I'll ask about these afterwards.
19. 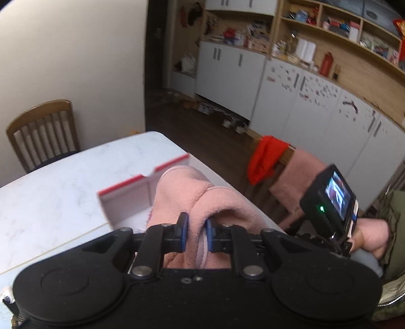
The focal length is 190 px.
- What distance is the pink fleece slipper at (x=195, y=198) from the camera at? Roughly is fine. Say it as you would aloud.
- thirteen centimetres
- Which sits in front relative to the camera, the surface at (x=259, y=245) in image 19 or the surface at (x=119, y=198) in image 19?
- the surface at (x=259, y=245) in image 19
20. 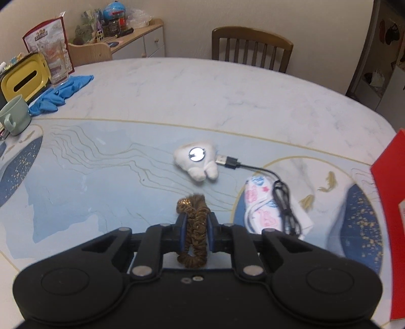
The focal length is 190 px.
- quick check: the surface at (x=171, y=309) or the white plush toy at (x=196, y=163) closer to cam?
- the surface at (x=171, y=309)
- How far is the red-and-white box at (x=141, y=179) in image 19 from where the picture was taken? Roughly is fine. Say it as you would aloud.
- thirty-two centimetres
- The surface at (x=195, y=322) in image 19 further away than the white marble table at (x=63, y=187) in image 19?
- no
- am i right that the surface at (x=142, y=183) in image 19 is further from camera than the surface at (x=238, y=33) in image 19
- no
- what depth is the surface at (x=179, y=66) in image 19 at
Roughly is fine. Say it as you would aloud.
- two hundred sixty-two centimetres
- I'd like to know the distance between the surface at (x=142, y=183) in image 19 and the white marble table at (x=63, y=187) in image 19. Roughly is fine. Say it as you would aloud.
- twenty-six centimetres
